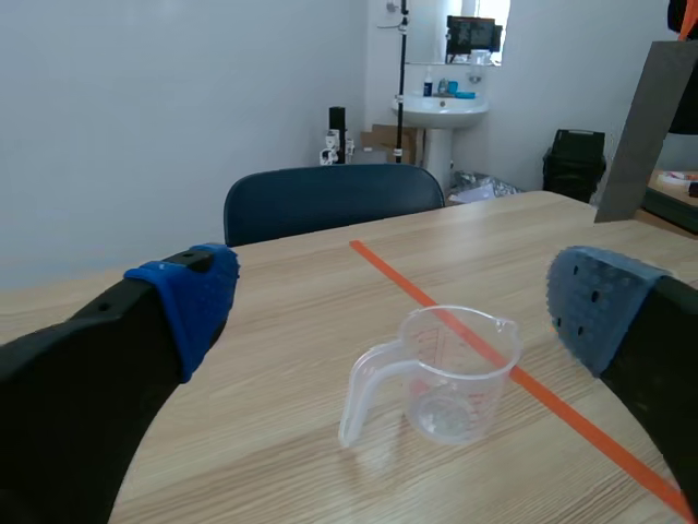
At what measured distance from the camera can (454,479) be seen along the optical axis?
328 mm

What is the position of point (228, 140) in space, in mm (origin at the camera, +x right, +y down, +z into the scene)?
(-545, -568, 1876)

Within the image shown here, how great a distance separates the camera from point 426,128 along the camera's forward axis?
2.52m

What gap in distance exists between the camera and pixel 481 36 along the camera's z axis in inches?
97.86

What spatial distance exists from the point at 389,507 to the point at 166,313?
28.2 centimetres

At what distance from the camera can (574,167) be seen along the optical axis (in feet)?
8.06

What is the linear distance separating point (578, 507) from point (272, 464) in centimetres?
23.1

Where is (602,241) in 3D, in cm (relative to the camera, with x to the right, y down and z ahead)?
(43.1, -4.8, 73.4)

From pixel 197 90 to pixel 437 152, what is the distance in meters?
1.48

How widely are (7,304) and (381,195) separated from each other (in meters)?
0.62

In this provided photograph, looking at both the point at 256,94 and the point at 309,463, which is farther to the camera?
the point at 256,94

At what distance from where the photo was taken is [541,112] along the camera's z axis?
98.93 inches

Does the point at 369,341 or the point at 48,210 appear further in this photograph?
the point at 48,210

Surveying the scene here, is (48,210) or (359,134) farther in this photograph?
(359,134)

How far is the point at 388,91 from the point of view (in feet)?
8.76

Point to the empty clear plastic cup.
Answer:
(453, 371)

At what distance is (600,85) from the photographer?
7.808 ft

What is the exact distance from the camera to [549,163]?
2.50 metres
